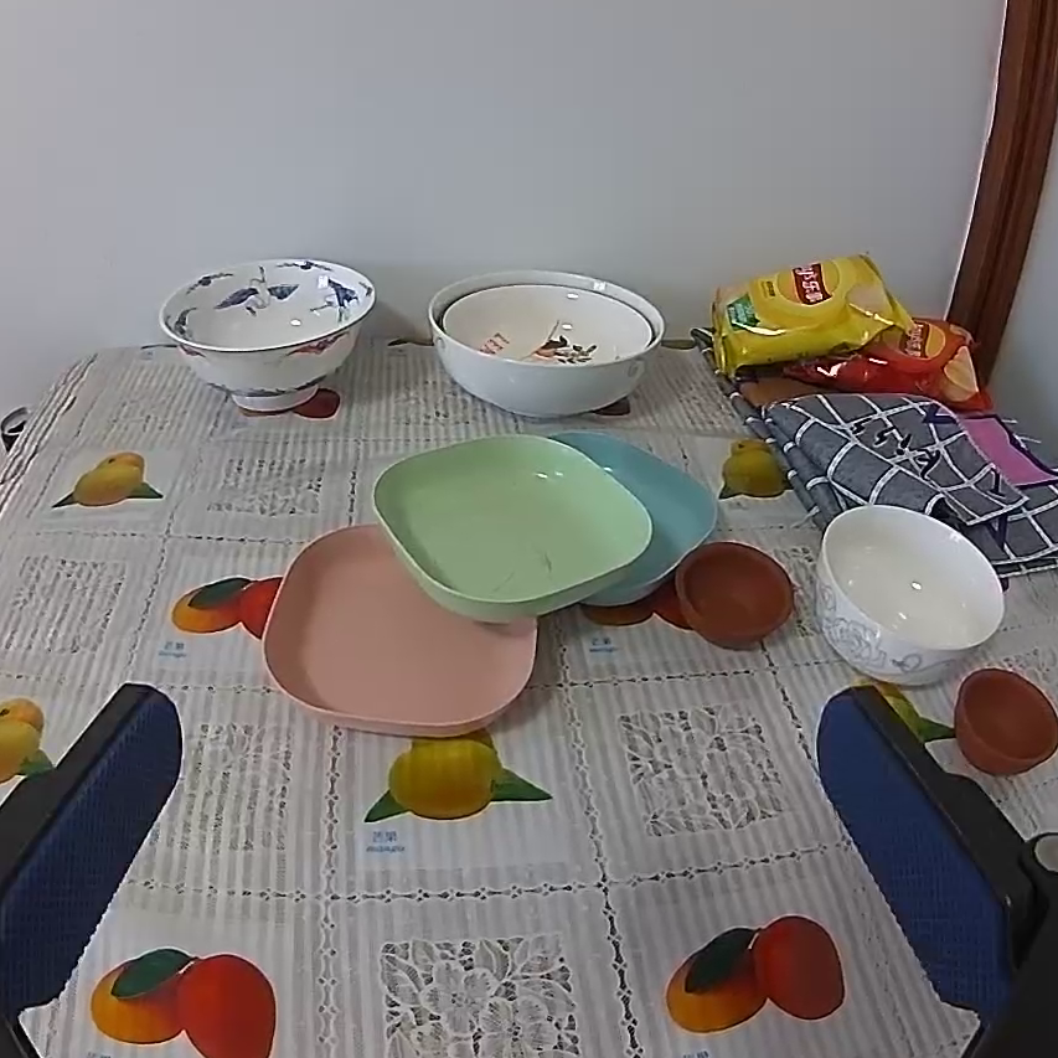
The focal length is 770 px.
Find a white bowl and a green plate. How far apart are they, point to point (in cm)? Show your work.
White bowl: pixel (908, 593), depth: about 43.6 cm
Green plate: pixel (515, 525), depth: about 45.6 cm
Offset across the image: about 25.7 cm
Depth offset = 45.6 - 43.6 = 2.0 cm
Total distance = sqrt(offset across the image^2 + depth offset^2) = sqrt(25.7^2 + 2.0^2) = 25.8 cm
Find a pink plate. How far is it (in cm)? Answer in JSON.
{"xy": [397, 649], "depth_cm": 41.1}
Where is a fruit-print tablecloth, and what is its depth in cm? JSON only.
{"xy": [490, 853], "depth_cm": 31.8}
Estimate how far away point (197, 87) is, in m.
0.576
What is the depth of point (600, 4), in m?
0.581
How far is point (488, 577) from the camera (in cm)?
42.2
